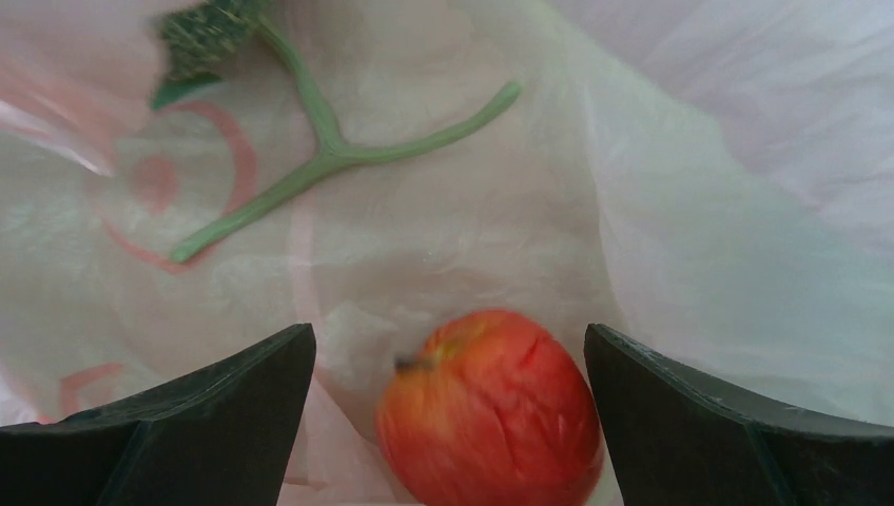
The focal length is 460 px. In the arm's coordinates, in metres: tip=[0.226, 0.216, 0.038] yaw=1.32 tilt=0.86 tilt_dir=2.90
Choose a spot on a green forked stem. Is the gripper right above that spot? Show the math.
Green forked stem: pixel (327, 158)
Where the gripper would land: (449, 340)
Error right in the image ≈ -0.046 m
Error up in the image ≈ 0.064 m
Image right, in the arm's axes = (cos(yaw), sin(yaw)) = (cos(1.32), sin(1.32)) = (0.248, 0.969)
Image up, in the arm's axes = (-sin(yaw), cos(yaw)) = (-0.969, 0.248)
Move = error right × image right + error up × image up = -0.046 × (0.248, 0.969) + 0.064 × (-0.969, 0.248) = (-0.073, -0.029) m
Goal = tip + move = (0.226, 0.216) + (-0.073, -0.029) = (0.153, 0.187) m
Distance to move = √((-0.073)² + (-0.029)²) = 0.079 m
Lined up (within 0.02 m)? 0.079 ≥ 0.02, so no
